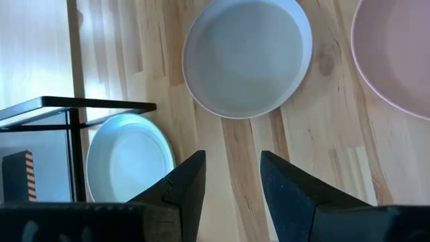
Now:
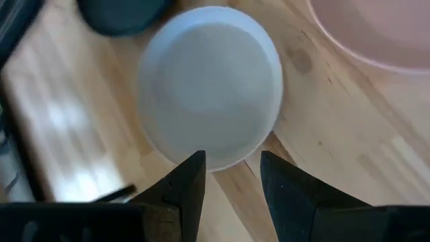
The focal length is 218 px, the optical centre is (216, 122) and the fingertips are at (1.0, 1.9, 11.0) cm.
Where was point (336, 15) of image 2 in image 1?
[367, 43]
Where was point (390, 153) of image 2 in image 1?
[351, 156]
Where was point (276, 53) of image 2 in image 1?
[310, 51]
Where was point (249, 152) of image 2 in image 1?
[255, 115]
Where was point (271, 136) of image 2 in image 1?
[277, 110]
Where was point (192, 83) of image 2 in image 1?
[234, 48]
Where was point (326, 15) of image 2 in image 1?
[360, 39]
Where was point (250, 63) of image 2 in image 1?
[287, 50]
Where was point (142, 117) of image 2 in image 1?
[183, 56]
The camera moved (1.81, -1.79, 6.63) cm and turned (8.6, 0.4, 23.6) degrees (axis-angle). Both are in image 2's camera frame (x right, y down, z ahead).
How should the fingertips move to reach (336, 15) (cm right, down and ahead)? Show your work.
Same point in image 1: (367, 43)
Lens distortion: small
Corrected for the turn = (367, 43) rotated by (-8.6, -0.4, -23.6) degrees = (321, 29)
Parallax in x = 321 - 336 = -15 px
Pixels from centre = 321 - 216 = 105 px
Depth = (focal length · move right - pixels from centre · move ahead) / parallax = (218 · 1.81 - 105 · 6.63) / (-15) = (394.58 - 696.15) / (-15) = -301.57 / (-15) = 20.1 cm
Right of the camera ≈ 11.2 cm
Down from the camera ≈ -10.0 cm
Offset = (right, down, depth) - fingertips = (11.2, -10.0, 20.1) - (1.0, 1.9, 11.0) = (10.2, -11.9, 9.1) cm
Is that point where the fingertips would close? no
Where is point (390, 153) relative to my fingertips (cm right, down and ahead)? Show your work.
Same point in image 1: (351, 156)
Lens distortion: small
Corrected for the turn = (351, 156) rotated by (-8.6, -0.4, -23.6) degrees = (360, 131)
Parallax in x = 360 - 390 = -30 px
Pixels from centre = 360 - 216 = 144 px
Depth = (focal length · move right - pixels from centre · move ahead) / parallax = (218 · 1.81 - 144 · 6.63) / (-30) = (394.58 - 954.72) / (-30) = -560.14 / (-30) = 18.7 cm
Right of the camera ≈ 15.1 cm
Down from the camera ≈ 2.7 cm
Offset = (right, down, depth) - fingertips = (15.1, 2.7, 18.7) - (1.0, 1.9, 11.0) = (14.1, 0.8, 7.7) cm
Is that point where the fingertips would close? no
